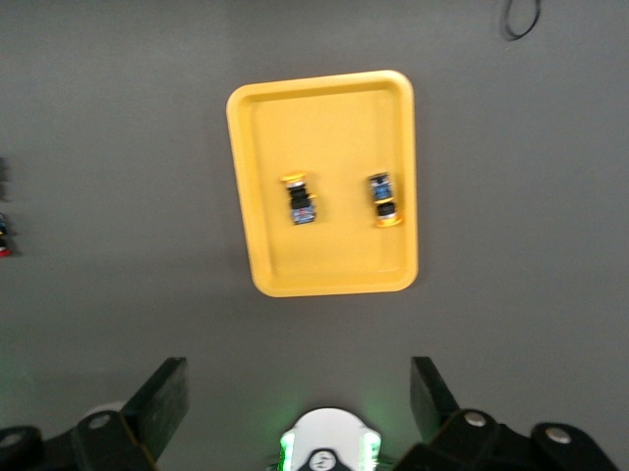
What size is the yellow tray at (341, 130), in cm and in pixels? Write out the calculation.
Physical size ≈ 33.6 cm
Edges: (318, 77), (331, 294)
Size in pixels = √((331 - 318)² + (294 - 77)²) = 217 px
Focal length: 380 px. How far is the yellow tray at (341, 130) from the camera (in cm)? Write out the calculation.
Depth = focal length × physical size / size in pixels = 380 × 33.6 / 217 = 58.8 cm
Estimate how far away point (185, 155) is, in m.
0.61
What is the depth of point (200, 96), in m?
0.58
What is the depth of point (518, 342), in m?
0.66
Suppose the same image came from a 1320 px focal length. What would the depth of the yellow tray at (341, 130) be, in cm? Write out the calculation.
Depth = focal length × physical size / size in pixels = 1320 × 33.6 / 217 = 204.4 cm
